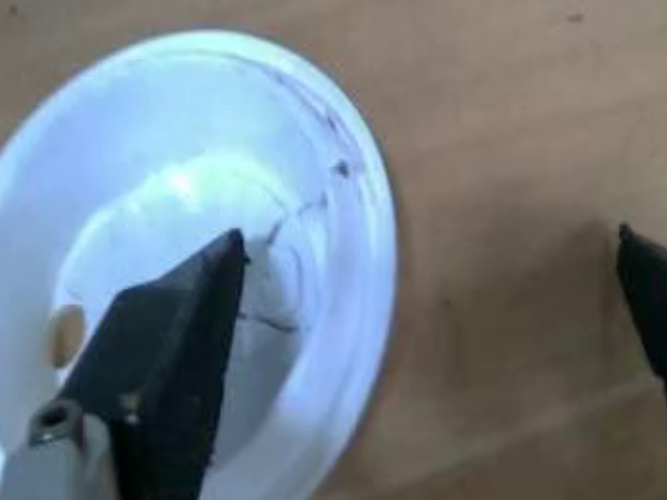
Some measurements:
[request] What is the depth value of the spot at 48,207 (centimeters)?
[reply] 14.2
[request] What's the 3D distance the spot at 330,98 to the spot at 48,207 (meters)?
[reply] 0.066
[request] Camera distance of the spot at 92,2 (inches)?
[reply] 6.8
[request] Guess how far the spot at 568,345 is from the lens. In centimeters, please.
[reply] 12.0
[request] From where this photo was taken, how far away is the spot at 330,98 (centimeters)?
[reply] 13.4
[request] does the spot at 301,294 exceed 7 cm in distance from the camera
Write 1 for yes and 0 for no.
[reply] 1
